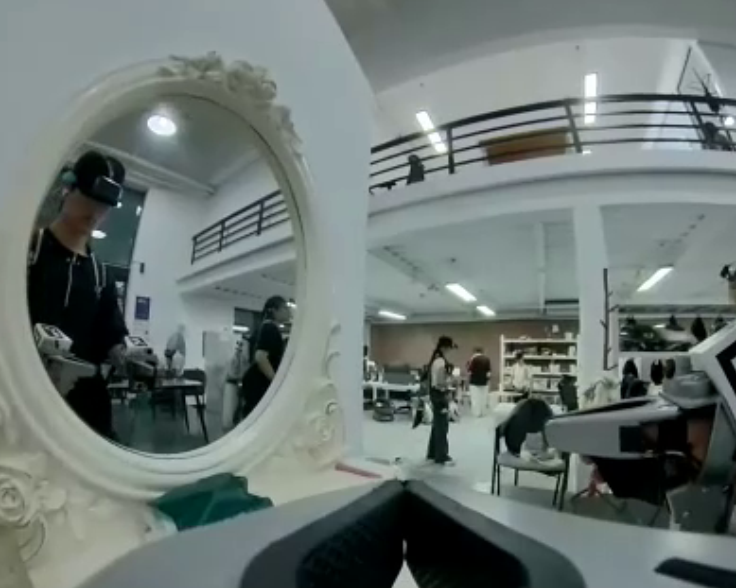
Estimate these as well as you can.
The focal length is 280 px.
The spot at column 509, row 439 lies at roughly 1.7 metres from the camera.
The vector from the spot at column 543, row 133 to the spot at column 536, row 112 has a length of 0.4 metres.
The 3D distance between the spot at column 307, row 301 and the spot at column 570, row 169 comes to 2.6 metres.
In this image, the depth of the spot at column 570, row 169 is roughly 2.1 metres.
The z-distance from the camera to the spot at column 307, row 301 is 0.6 metres.
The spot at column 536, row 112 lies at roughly 2.7 metres from the camera.
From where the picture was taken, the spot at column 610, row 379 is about 1.4 metres away.
